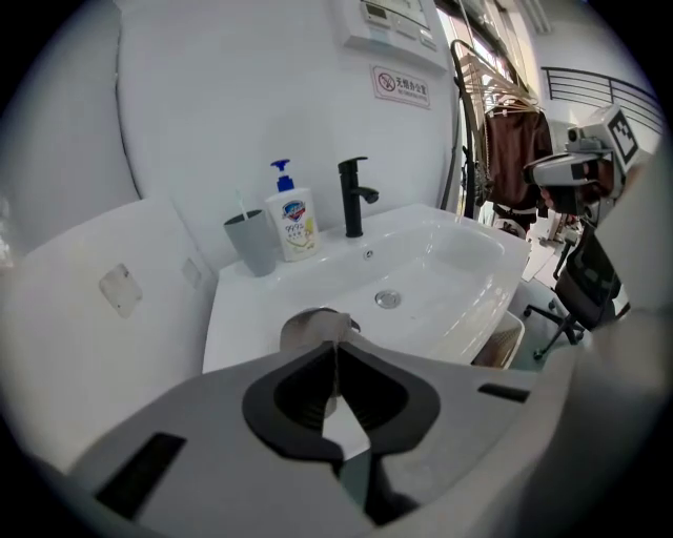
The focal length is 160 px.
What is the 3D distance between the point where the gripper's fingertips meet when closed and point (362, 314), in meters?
0.251

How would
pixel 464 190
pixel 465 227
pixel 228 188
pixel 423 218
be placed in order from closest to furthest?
pixel 228 188
pixel 465 227
pixel 423 218
pixel 464 190

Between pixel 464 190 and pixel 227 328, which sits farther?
pixel 464 190

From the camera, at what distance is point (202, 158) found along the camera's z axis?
257 millimetres

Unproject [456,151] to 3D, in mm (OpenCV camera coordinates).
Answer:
(500, -467, 469)

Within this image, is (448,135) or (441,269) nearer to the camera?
(441,269)

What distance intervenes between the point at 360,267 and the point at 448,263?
0.285 meters

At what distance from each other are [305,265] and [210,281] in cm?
27.2

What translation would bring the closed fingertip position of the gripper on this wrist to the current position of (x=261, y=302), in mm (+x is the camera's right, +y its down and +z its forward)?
(-139, 12, 156)

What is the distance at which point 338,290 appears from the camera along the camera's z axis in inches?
14.91

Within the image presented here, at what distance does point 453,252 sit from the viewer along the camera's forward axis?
403 millimetres

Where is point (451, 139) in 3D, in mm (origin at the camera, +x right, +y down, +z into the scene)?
(497, -539, 474)

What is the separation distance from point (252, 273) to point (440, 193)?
77.4 cm

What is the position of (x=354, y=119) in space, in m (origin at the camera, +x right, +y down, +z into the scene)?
(0.056, -0.408, 0.346)

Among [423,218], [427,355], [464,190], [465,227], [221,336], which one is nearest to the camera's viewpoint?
[221,336]

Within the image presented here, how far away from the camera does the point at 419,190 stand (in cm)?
54.1

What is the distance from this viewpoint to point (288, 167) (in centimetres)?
35.2

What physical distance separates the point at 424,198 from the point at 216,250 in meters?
0.747

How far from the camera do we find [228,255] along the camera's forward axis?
1.270 feet

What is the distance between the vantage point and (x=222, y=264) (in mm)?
388

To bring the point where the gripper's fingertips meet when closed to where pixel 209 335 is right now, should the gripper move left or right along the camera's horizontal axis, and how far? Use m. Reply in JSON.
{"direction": "left", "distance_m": 0.206}

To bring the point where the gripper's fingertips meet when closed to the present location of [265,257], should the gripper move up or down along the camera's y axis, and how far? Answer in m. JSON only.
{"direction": "up", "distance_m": 0.069}

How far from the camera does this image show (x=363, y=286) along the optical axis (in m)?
0.408

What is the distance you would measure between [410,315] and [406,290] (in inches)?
3.07

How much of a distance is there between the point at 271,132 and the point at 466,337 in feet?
2.039

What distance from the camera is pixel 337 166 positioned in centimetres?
39.6

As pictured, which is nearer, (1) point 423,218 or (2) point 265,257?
(2) point 265,257
